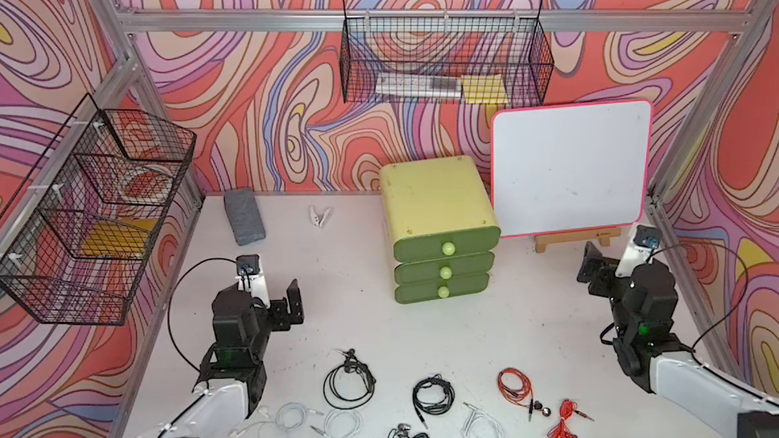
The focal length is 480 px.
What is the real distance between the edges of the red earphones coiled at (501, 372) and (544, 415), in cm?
10.7
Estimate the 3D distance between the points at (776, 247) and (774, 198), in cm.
8.7
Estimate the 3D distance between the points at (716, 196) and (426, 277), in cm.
65.1
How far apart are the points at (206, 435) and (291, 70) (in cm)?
74.7
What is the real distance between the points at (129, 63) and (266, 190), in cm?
41.9
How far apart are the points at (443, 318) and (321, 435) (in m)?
0.323
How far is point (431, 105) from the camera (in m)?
1.078
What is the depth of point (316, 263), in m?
1.095
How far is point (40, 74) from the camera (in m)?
0.741
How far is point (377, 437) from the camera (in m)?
0.845
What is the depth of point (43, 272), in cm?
70.3
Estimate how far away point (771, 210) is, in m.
0.875
